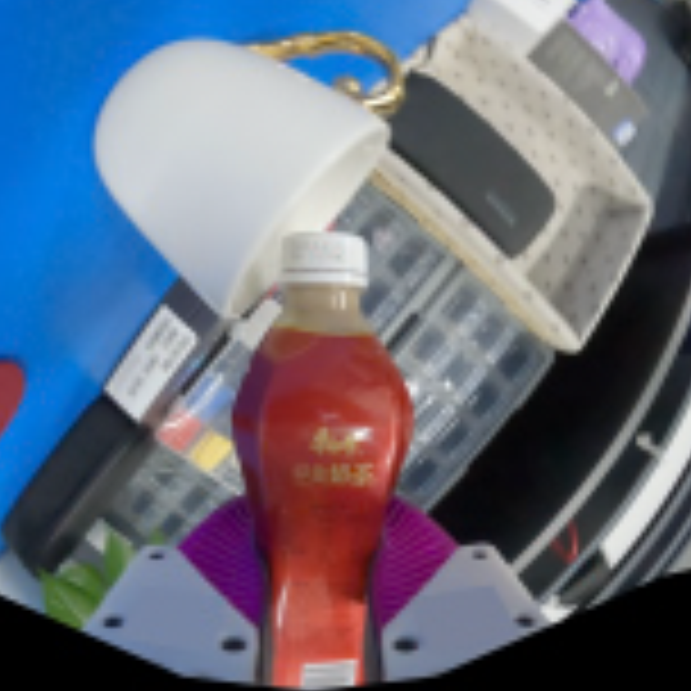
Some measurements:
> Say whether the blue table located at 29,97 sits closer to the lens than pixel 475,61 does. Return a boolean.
true
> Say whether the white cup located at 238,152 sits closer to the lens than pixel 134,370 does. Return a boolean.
true
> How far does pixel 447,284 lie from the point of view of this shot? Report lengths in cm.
Looks like 46.2 centimeters.
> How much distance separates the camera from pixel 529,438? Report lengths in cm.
Estimated at 51.6 centimeters.
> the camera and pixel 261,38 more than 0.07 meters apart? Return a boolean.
true
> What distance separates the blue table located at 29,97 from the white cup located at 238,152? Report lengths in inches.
roughly 2.7 inches
